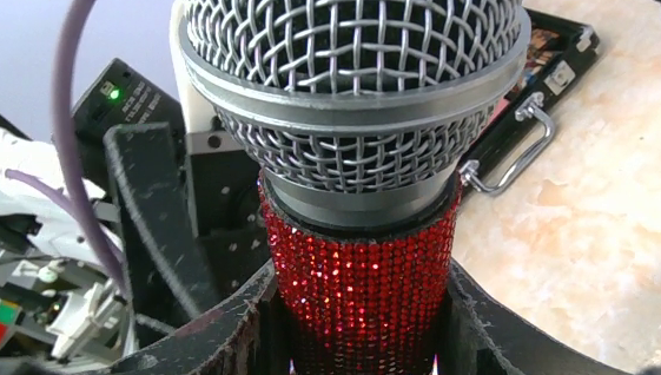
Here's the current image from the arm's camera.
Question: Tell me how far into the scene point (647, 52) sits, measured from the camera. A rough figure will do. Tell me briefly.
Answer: From the lens, point (647, 52) is about 47 centimeters away.

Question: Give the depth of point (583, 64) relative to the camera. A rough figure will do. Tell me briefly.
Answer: Relative to the camera, point (583, 64) sits at a depth of 51 centimeters.

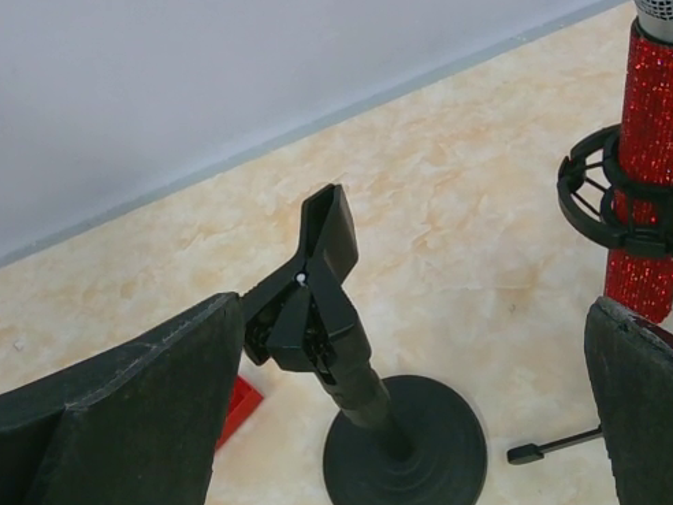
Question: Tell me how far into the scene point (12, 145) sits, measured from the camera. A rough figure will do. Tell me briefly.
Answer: From the lens, point (12, 145) is about 56 centimeters away.

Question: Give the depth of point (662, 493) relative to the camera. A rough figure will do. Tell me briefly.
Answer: Relative to the camera, point (662, 493) sits at a depth of 10 centimeters.

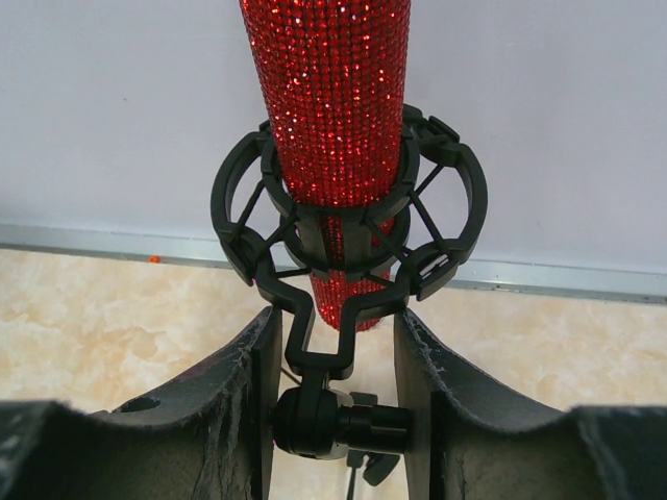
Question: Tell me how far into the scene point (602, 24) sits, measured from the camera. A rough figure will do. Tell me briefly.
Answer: From the lens, point (602, 24) is about 19 centimeters away.

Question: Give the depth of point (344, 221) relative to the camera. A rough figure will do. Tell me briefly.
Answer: Relative to the camera, point (344, 221) sits at a depth of 13 centimeters.

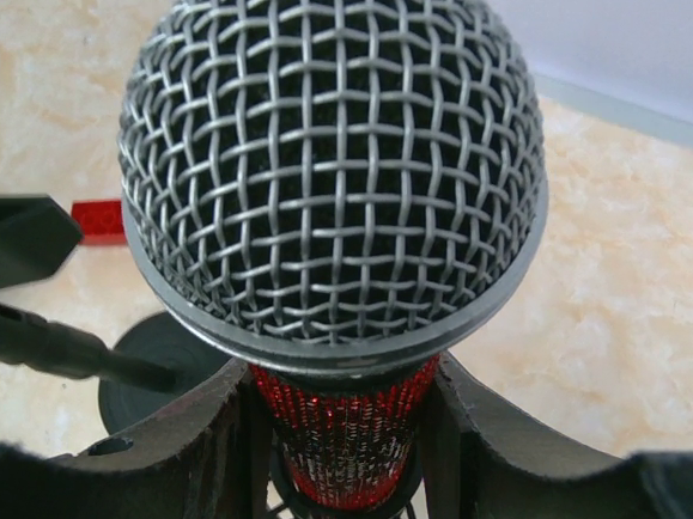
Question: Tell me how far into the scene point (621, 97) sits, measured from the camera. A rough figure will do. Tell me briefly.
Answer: From the lens, point (621, 97) is about 42 centimeters away.

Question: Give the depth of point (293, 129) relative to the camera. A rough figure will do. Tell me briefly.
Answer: Relative to the camera, point (293, 129) sits at a depth of 6 centimeters.

